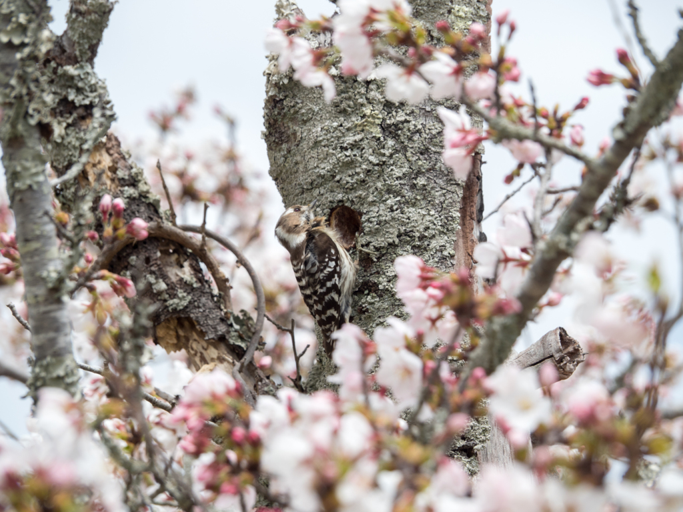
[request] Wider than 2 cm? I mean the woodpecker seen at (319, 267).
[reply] Yes
